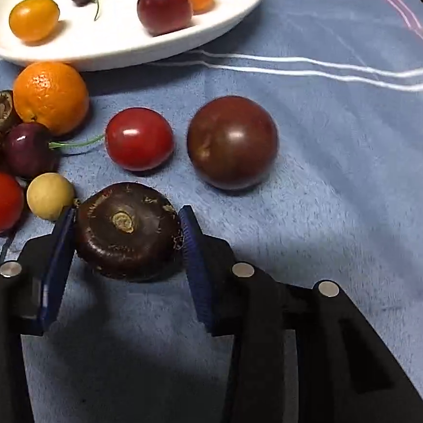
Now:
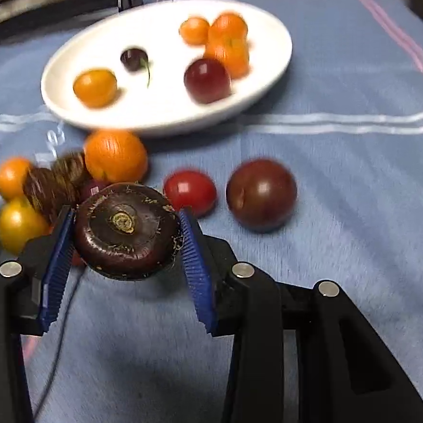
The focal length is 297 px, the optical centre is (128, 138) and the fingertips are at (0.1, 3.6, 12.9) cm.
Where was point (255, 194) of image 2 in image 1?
[224, 147]
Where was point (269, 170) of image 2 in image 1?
[241, 119]
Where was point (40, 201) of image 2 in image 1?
out of view
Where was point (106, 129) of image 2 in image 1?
[40, 62]
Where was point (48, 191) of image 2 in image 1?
out of view
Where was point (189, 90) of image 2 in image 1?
[142, 19]
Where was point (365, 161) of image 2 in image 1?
[353, 114]
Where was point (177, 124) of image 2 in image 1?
[126, 54]
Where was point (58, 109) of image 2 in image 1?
out of view
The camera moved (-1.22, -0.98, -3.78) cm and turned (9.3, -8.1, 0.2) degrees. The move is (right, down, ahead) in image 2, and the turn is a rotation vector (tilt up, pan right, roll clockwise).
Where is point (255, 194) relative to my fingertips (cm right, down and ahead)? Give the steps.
Match in image 1: (224, 147)
Lens distortion: too large to triangulate
Depth ≈ 14.1 cm
Right of the camera ≈ 6.6 cm
Down from the camera ≈ 2.9 cm
Offset = (right, down, depth) - fingertips = (6.6, 2.9, 14.1) - (0.1, 3.6, 12.9) = (6.5, -0.7, 1.2) cm
Between the fingers? no
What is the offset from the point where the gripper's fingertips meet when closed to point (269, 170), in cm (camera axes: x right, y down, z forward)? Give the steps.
Match in image 1: (241, 119)
Lens distortion: too large to triangulate
Depth ≈ 14.3 cm
Right of the camera ≈ 7.4 cm
Down from the camera ≈ 1.7 cm
Offset = (right, down, depth) - fingertips = (7.4, 1.7, 14.3) - (0.1, 3.6, 12.9) = (7.3, -1.9, 1.4) cm
Between the fingers? no
